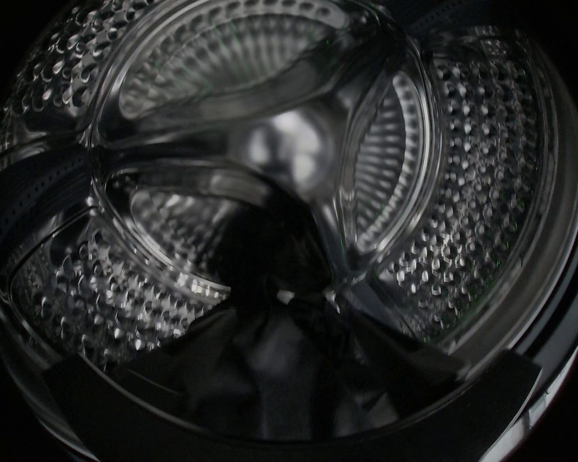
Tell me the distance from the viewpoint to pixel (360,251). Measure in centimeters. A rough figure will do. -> About 24 centimeters.
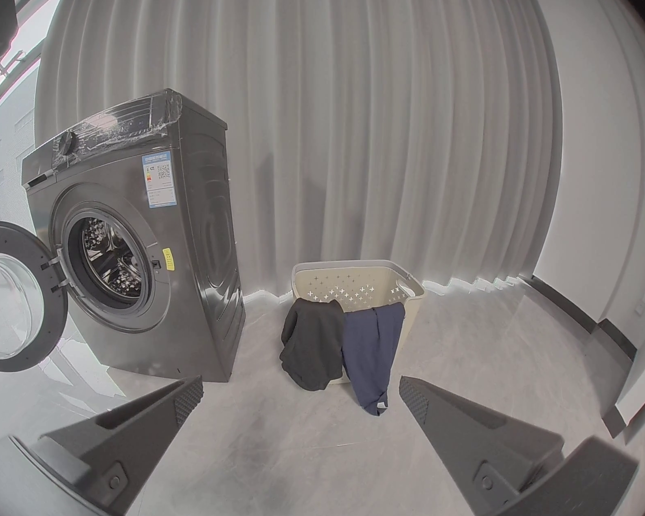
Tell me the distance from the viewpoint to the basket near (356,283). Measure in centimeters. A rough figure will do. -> About 78 centimeters.
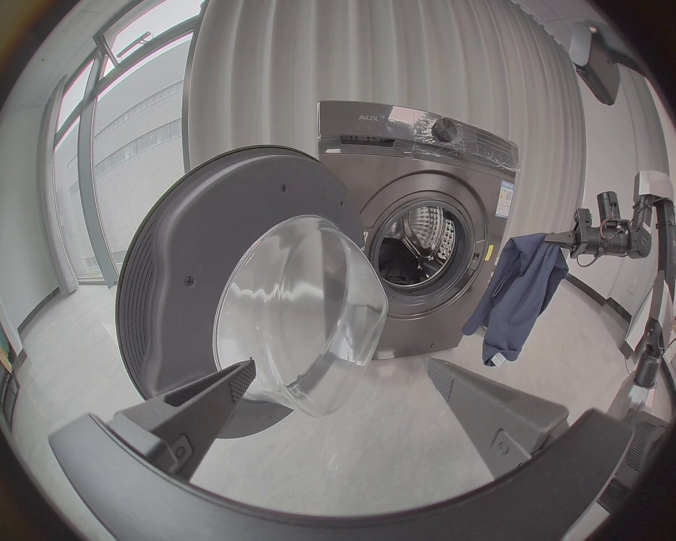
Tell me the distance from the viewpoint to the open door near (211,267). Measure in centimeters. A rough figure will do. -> About 13 centimeters.
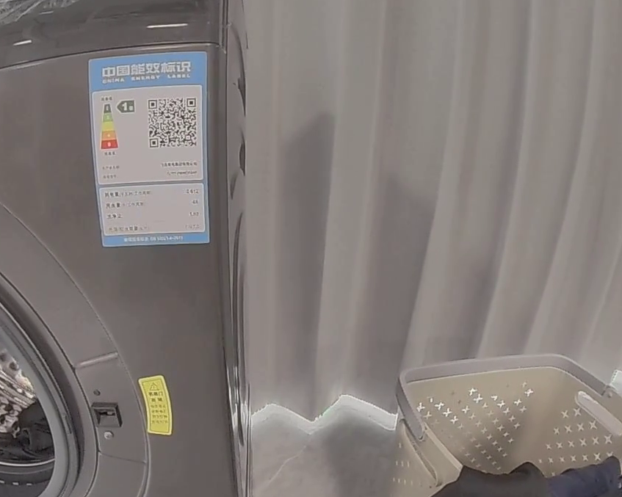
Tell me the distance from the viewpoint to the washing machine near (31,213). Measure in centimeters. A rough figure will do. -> About 21 centimeters.
